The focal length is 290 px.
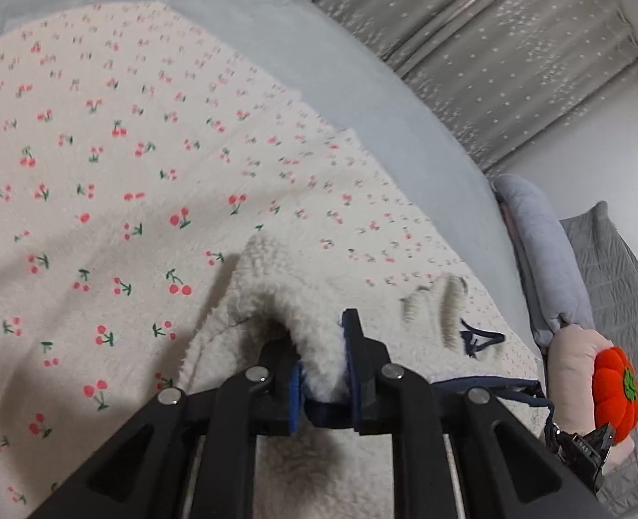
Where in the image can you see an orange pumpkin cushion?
(616, 393)

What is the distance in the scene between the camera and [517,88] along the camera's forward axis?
1.494 metres

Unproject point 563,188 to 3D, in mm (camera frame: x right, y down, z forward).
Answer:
(1826, -510, 1475)

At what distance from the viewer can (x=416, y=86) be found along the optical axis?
1724 mm

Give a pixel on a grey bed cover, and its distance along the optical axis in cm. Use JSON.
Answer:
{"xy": [379, 107], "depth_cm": 56.7}

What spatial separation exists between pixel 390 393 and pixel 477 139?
2471 millimetres

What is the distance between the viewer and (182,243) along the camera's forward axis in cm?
15.0

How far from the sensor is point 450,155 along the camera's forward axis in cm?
83.9

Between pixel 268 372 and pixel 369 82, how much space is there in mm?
745

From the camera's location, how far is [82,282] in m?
0.103

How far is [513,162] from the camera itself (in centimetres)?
196.7

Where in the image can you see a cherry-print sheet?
[100, 162]

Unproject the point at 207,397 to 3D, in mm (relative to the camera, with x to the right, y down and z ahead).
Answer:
(-33, 41, 72)

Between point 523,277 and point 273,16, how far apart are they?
3.827 ft

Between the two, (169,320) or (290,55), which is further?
(290,55)

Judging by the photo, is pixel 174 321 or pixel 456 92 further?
pixel 456 92

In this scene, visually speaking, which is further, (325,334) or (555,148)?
(555,148)

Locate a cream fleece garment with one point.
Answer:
(264, 273)

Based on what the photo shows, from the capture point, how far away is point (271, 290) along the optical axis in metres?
0.114

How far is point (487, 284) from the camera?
1.752ft

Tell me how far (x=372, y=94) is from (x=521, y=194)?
36.79 inches
